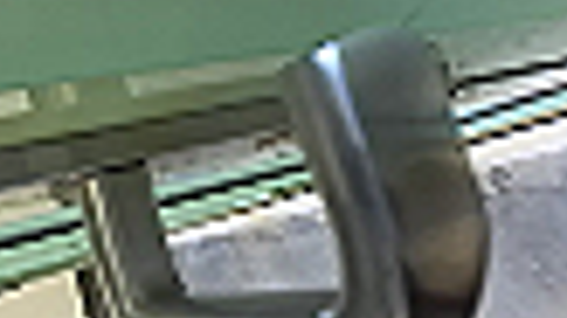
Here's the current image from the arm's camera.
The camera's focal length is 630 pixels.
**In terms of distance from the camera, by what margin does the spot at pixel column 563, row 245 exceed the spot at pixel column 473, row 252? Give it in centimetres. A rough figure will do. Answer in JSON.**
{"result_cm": 118}

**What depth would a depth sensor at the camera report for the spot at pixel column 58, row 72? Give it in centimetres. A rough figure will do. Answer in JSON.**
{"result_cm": 12}

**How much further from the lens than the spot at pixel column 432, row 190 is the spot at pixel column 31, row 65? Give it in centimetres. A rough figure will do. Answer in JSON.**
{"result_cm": 4}

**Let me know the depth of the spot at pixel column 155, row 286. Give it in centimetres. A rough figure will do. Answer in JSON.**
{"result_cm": 17}

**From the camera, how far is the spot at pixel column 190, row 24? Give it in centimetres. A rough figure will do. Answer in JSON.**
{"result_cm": 14}

